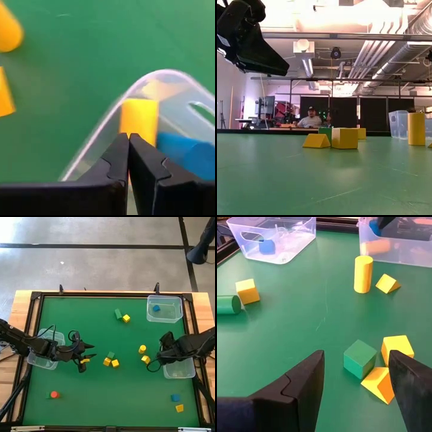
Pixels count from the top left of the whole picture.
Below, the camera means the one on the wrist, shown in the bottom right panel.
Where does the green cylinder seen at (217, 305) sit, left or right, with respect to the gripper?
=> left
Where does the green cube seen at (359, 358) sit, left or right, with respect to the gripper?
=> right
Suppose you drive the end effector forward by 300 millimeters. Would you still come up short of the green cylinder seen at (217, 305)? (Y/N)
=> N.
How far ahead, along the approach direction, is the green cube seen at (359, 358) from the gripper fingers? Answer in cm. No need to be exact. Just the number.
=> 10
